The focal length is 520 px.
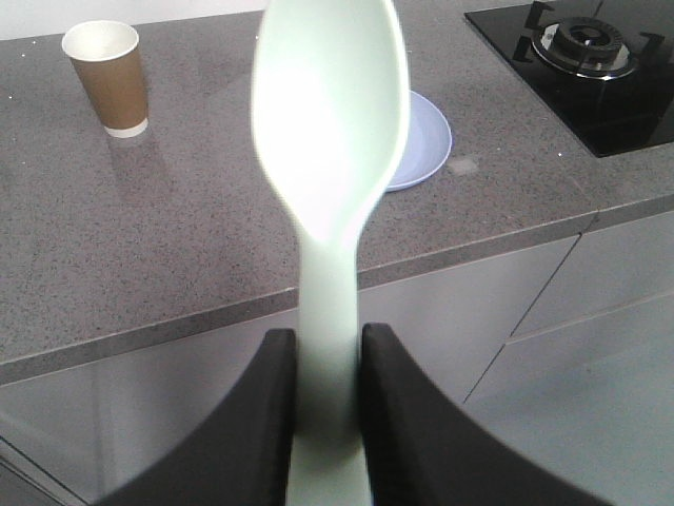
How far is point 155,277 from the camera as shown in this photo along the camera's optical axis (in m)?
0.578

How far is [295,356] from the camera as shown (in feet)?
0.376

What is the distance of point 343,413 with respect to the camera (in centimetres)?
12.2

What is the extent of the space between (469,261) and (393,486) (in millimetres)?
619

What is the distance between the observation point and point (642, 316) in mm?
1154

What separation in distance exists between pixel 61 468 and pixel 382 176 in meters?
0.820

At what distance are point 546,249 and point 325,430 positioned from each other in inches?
26.75

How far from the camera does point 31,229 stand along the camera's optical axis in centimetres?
61.0

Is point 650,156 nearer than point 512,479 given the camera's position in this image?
No

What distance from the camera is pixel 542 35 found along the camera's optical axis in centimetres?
91.4

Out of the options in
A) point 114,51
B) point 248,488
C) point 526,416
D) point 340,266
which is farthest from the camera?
point 526,416

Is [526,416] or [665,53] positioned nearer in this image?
[665,53]

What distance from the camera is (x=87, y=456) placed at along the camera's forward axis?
0.757 metres

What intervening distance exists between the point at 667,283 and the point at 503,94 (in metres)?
0.533

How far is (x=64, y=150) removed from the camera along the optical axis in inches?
27.33

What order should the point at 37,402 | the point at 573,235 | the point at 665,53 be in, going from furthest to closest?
1. the point at 665,53
2. the point at 573,235
3. the point at 37,402

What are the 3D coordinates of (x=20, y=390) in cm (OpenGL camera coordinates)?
(-32.9, -17.2, -56.5)

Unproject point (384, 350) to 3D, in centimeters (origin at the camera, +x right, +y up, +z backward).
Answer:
(1.2, -2.3, -10.2)

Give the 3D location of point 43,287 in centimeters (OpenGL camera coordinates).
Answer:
(-30.3, -6.0, -56.4)

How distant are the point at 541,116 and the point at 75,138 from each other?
2.219 ft

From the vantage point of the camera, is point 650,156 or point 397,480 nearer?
point 397,480

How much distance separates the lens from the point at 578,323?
1044mm

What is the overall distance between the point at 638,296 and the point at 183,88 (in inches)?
36.85
